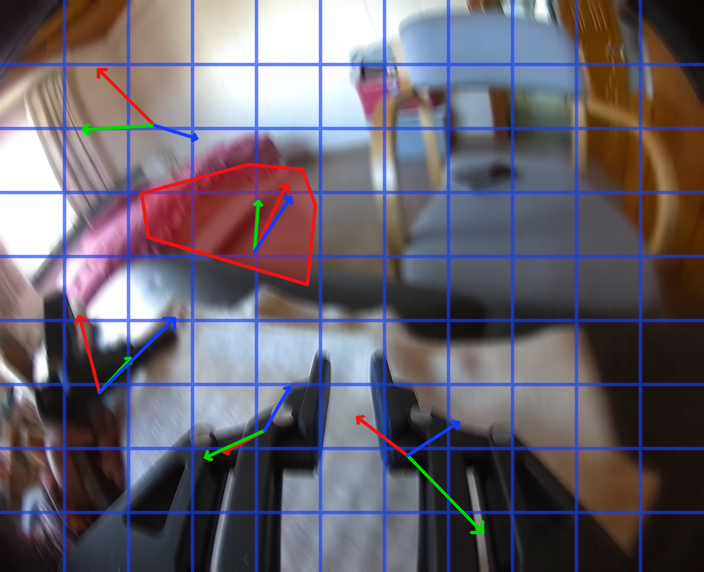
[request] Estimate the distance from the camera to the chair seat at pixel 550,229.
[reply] 328 mm
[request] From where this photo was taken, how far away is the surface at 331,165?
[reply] 2124 mm
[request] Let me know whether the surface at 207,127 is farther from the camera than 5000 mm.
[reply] No
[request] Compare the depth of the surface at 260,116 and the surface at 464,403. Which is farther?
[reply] The surface at 260,116
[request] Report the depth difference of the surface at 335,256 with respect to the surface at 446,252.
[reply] 850 mm
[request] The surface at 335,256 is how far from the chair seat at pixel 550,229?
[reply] 969 mm
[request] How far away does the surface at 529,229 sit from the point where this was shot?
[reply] 342 mm
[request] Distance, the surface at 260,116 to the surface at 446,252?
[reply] 2664 mm
